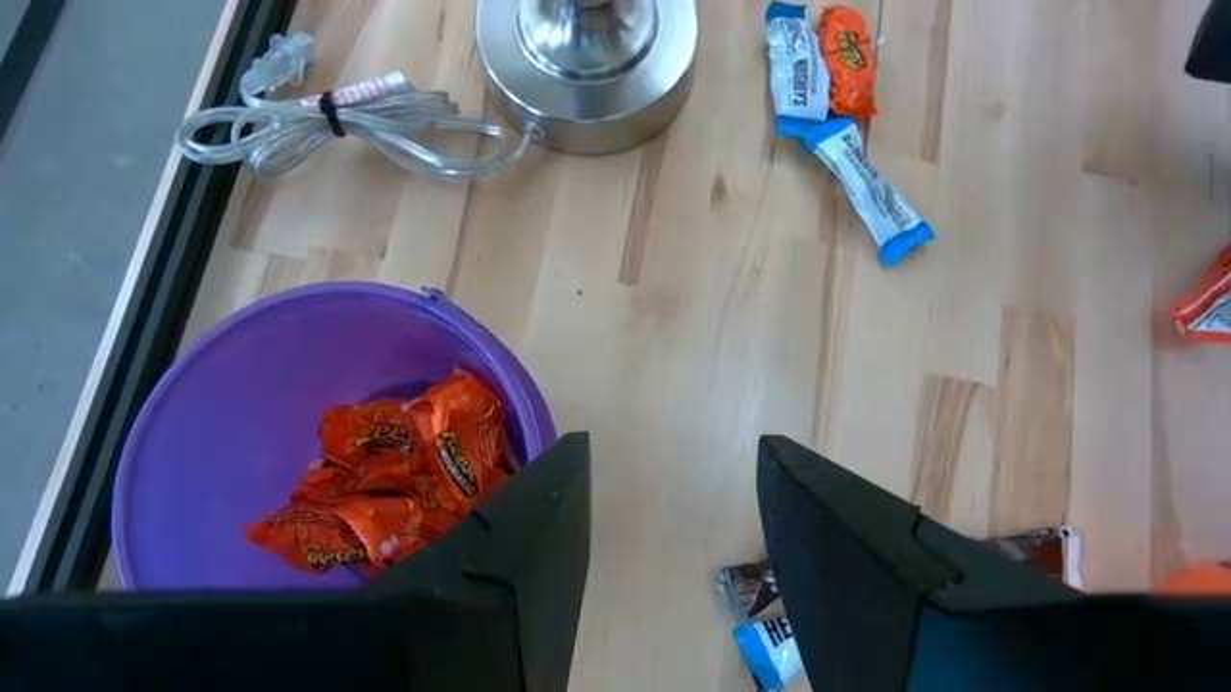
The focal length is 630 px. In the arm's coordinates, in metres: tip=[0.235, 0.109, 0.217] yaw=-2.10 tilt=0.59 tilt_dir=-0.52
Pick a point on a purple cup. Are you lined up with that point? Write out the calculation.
Purple cup: at (343, 343)
Going straight down, the gripper lands at: (645, 490)
Gap right in the picture ≈ -0.131 m
Gap up in the picture ≈ 0.060 m
Picture right, in the arm's axes = (cos(yaw), sin(yaw)) = (cos(-2.10), sin(-2.10)) = (-0.505, -0.863)
Picture up, in the arm's axes = (-sin(yaw), cos(yaw)) = (0.863, -0.505)
Move = gap right × picture right + gap up × picture up = -0.131 × (-0.505, -0.863) + 0.060 × (0.863, -0.505) = (0.118, 0.083) m
Goal = tip + move = (0.235, 0.109) + (0.118, 0.083) = (0.353, 0.192) m
Length of the move = √(0.118² + 0.083²) = 0.144 m
Lined up (within 0.02 m)? 0.144 ≥ 0.02, so no
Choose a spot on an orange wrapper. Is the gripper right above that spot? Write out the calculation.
Orange wrapper: at (849, 47)
Going straight down, the gripper lands at: (645, 490)
Gap right in the picture ≈ 0.123 m
Gap up in the picture ≈ 0.255 m
Picture right, in the arm's axes = (cos(yaw), sin(yaw)) = (cos(-2.10), sin(-2.10)) = (-0.505, -0.863)
Picture up, in the arm's axes = (-sin(yaw), cos(yaw)) = (0.863, -0.505)
Move = gap right × picture right + gap up × picture up = 0.123 × (-0.505, -0.863) + 0.255 × (0.863, -0.505) = (0.158, -0.235) m
Goal = tip + move = (0.235, 0.109) + (0.158, -0.235) = (0.393, -0.126) m
Length of the move = √(0.158² + (-0.235)²) = 0.283 m
Lined up (within 0.02 m)? 0.283 ≥ 0.02, so no
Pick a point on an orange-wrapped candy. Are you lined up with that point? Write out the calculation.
Orange-wrapped candy: at (416, 462)
Going straight down, the gripper lands at: (645, 490)
Gap right in the picture ≈ -0.109 m
Gap up in the picture ≈ 0.012 m
Picture right, in the arm's axes = (cos(yaw), sin(yaw)) = (cos(-2.10), sin(-2.10)) = (-0.505, -0.863)
Picture up, in the arm's axes = (-sin(yaw), cos(yaw)) = (0.863, -0.505)
Move = gap right × picture right + gap up × picture up = -0.109 × (-0.505, -0.863) + 0.012 × (0.863, -0.505) = (0.065, 0.088) m
Goal = tip + move = (0.235, 0.109) + (0.065, 0.088) = (0.300, 0.197) m
Length of the move = √(0.065² + 0.088²) = 0.109 m
Lined up (within 0.02 m)? 0.109 ≥ 0.02, so no
